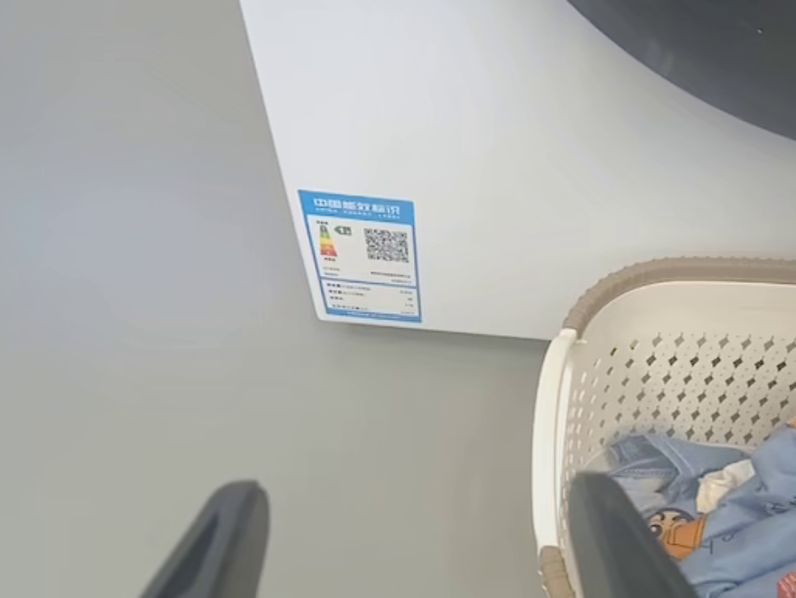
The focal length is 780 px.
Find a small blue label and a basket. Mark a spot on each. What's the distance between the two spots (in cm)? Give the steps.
Small blue label: pixel (360, 227), depth ≈ 45.0 cm
Basket: pixel (706, 344), depth ≈ 42.8 cm
Gap in the image plane ≈ 20.5 cm
Depth gap = 45.0 - 42.8 = 2.2 cm
Total distance = √(gap in the image plane² + depth gap²) = √(20.5² + 2.2²) = 20.6 cm
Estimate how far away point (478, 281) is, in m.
0.474
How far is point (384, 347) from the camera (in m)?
0.540
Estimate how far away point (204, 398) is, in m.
0.519
